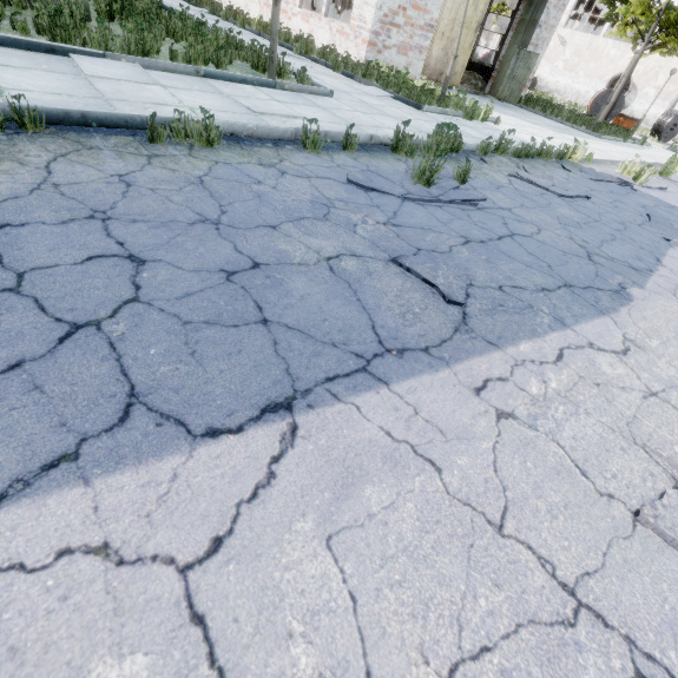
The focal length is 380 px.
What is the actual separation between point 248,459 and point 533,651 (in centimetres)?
123

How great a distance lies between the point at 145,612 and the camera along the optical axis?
1.11 metres

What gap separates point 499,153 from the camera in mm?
8253

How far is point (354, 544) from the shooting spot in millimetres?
1397

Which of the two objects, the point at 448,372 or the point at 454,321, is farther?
the point at 454,321

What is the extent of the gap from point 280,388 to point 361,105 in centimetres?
890

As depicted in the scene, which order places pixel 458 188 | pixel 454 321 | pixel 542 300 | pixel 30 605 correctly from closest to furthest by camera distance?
pixel 30 605, pixel 454 321, pixel 542 300, pixel 458 188

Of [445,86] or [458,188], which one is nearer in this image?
[458,188]

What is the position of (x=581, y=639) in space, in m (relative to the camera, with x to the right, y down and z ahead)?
(0.88, 1.09, 1.32)

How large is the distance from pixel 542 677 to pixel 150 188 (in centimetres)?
383

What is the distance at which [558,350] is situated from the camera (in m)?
2.78

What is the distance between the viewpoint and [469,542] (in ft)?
4.93

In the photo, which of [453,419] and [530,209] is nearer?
[453,419]

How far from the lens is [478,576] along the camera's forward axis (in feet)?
4.63

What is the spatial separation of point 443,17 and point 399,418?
19944 mm

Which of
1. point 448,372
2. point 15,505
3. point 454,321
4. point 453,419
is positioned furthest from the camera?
point 454,321

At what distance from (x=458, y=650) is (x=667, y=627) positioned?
36.2 inches

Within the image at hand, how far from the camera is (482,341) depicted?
8.66 feet

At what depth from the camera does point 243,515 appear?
54.6 inches

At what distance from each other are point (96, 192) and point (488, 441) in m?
3.26

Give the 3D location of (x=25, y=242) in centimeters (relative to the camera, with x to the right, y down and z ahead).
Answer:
(-187, -57, 229)

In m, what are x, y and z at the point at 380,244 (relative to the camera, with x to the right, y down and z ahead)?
(0.38, -0.85, 3.44)

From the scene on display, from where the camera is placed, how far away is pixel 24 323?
183 centimetres
